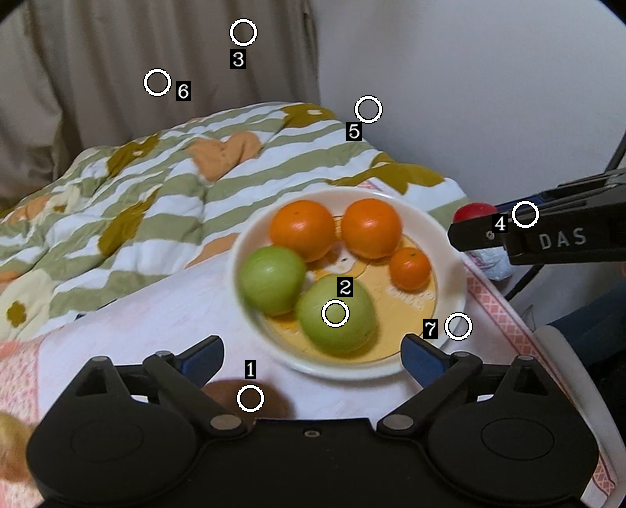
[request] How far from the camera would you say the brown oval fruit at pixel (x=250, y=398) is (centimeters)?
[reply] Approx. 16.7cm.
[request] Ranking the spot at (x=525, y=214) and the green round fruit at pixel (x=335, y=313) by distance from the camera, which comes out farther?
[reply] The green round fruit at pixel (x=335, y=313).
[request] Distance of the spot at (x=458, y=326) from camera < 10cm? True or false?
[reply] False.
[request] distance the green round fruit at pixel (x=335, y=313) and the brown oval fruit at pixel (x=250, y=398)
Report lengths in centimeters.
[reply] Approx. 7.7cm.
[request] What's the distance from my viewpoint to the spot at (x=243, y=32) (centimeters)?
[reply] Approx. 90.2cm.
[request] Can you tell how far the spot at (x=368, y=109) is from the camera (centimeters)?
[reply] Approx. 92.1cm.
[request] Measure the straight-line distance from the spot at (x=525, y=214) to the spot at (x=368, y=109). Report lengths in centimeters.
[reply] Approx. 100.3cm.
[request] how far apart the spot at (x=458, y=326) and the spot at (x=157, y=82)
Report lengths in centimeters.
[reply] Approx. 132.0cm.
